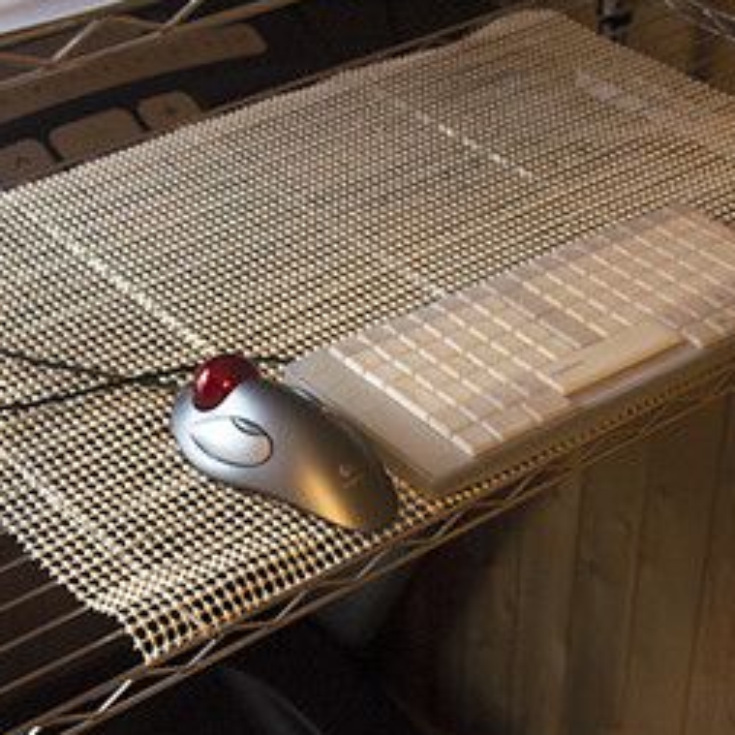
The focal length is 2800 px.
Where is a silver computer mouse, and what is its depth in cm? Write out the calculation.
Pixel: (280, 445)
Edges: (178, 393), (396, 512)
Size in pixels = √((396 - 178)² + (512 - 393)²) = 248 px
True size ≈ 13.0 cm
Distance from the camera = focal length · true size / size in pixels = 2800 · 13.0 / 248 = 146.8 cm
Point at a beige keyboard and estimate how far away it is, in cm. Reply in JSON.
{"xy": [556, 344], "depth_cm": 156.2}
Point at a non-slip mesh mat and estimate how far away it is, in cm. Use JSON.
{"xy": [323, 274], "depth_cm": 166.0}
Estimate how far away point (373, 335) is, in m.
1.576
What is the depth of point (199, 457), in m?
1.494
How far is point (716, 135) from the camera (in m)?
1.785
